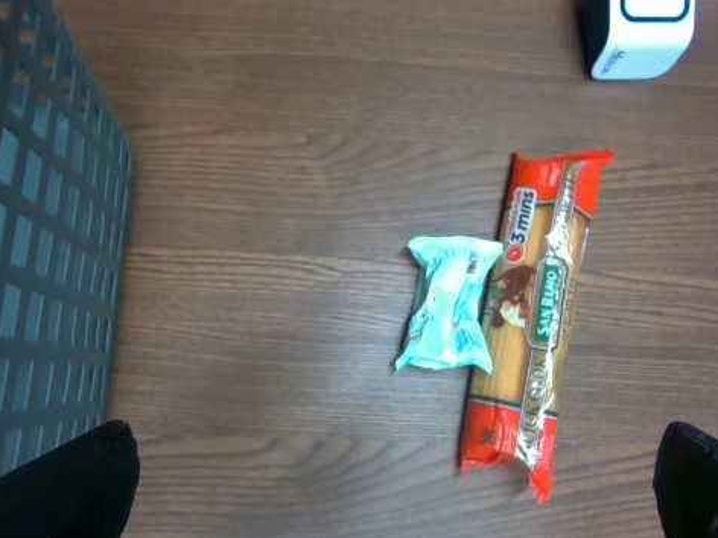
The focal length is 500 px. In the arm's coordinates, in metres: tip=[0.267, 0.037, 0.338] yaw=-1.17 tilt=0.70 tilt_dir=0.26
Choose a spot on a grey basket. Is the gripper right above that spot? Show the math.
Grey basket: at (15, 158)
Where the gripper would land: (343, 404)
Error right in the picture ≈ -0.179 m
Error up in the picture ≈ 0.128 m
Picture right, in the arm's axes = (cos(yaw), sin(yaw)) = (cos(-1.17), sin(-1.17)) = (0.390, -0.921)
Picture up, in the arm's axes = (-sin(yaw), cos(yaw)) = (0.921, 0.390)
Move = error right × picture right + error up × picture up = -0.179 × (0.390, -0.921) + 0.128 × (0.921, 0.390) = (0.048, 0.215) m
New position = tip + move = (0.267, 0.037) + (0.048, 0.215) = (0.315, 0.252) m
Length of the move = √(0.048² + 0.215²) = 0.220 m
Lined up (within 0.02 m)? 0.220 ≥ 0.02, so no
